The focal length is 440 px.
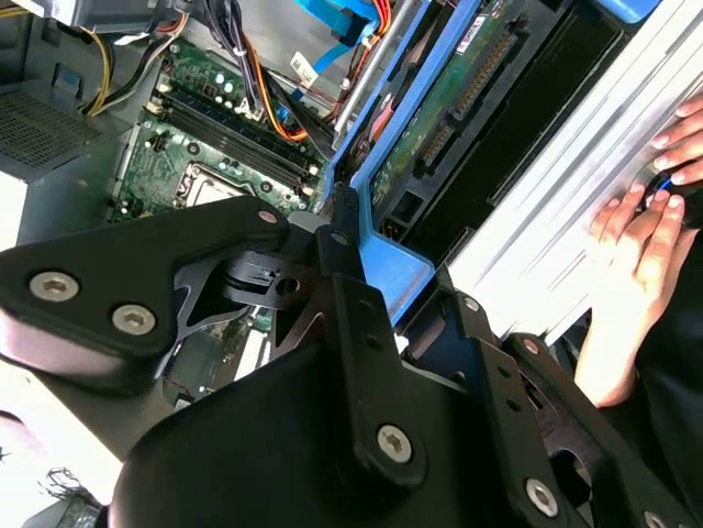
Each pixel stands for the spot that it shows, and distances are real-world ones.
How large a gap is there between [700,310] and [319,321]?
59.6 cm

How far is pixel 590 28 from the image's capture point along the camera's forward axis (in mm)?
118

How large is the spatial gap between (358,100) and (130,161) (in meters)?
0.236

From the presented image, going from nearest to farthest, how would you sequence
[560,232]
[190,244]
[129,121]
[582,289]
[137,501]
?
[137,501] < [190,244] < [129,121] < [560,232] < [582,289]

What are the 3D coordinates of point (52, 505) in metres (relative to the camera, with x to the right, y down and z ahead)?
(-1.338, 1.099, 1.934)

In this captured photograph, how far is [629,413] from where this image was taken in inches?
21.29

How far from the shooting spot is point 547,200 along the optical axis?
0.441 metres

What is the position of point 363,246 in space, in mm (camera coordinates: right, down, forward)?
(4, -4, 134)

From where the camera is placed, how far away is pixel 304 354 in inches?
3.25

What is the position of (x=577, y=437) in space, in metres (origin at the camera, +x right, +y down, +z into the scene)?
(0.052, 0.040, 0.098)

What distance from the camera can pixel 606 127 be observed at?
40.4 centimetres

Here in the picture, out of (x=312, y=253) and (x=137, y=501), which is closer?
(x=137, y=501)

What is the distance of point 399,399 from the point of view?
0.241 feet

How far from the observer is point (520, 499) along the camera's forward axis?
66 mm

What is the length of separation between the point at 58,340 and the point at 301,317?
0.051 meters

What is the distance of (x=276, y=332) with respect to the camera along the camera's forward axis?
0.363ft

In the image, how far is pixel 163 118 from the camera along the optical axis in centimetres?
37.9

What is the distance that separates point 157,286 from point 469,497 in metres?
0.064

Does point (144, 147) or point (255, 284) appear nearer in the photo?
point (255, 284)

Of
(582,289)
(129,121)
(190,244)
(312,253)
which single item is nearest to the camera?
(190,244)

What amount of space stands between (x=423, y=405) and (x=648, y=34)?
432 mm

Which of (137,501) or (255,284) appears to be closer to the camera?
(137,501)

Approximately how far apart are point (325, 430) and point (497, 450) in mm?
30
